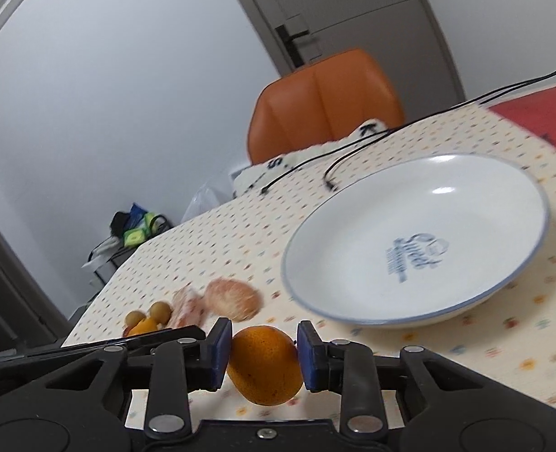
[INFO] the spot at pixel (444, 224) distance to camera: 0.8 feet
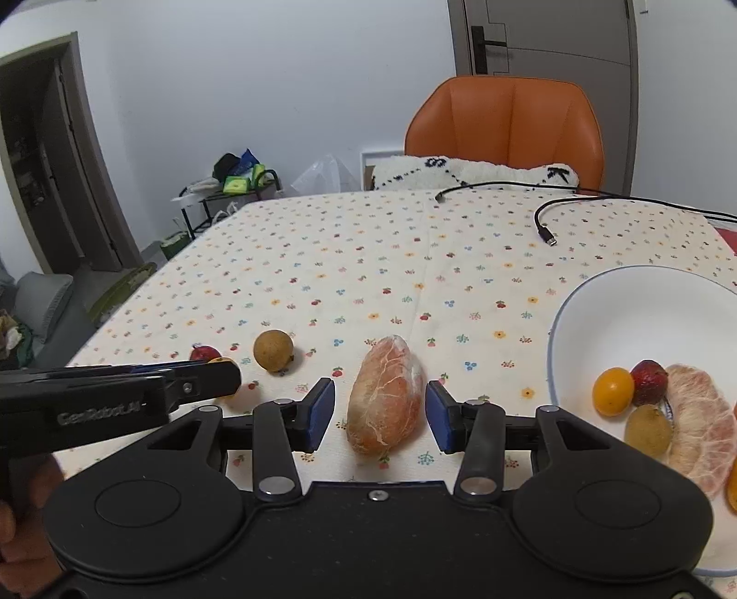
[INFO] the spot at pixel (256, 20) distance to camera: 4.0 feet
